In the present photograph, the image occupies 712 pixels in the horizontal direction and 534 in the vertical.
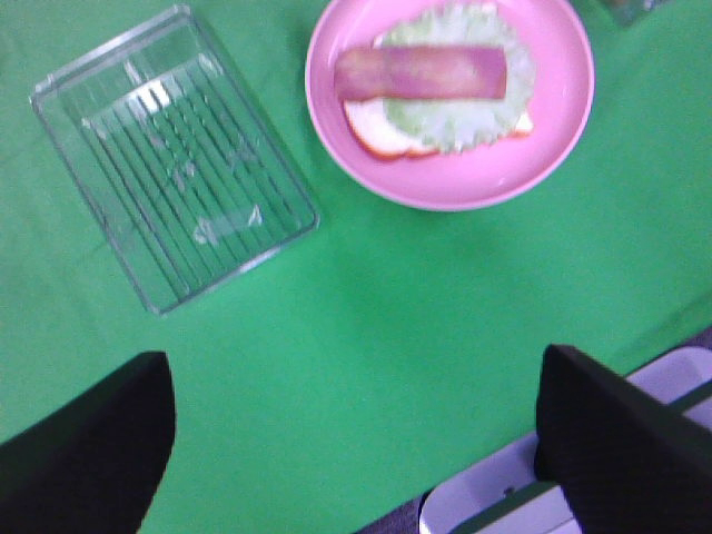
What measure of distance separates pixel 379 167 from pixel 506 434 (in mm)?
218

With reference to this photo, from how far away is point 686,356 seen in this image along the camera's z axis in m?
0.551

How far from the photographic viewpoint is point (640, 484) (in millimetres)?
84

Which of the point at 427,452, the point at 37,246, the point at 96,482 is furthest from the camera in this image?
the point at 37,246

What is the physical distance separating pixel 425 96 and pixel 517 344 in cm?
19.6

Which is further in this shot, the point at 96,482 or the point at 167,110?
the point at 167,110

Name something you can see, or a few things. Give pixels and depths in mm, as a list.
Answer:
- plate (467, 195): 409 mm

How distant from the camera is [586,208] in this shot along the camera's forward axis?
0.422 meters

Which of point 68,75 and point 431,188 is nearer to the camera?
point 431,188

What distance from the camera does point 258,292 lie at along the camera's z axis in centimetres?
42.0

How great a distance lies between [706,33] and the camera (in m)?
0.439

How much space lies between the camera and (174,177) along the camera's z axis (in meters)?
0.433

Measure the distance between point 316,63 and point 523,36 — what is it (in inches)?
6.32

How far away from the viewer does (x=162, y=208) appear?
430 mm

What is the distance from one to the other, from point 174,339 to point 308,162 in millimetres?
170

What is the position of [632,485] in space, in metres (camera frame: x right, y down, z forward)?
(0.043, 0.038, 0.086)

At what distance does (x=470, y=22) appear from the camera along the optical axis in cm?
41.5

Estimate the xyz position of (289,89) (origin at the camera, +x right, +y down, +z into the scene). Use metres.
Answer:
(-0.051, -0.123, 0.441)
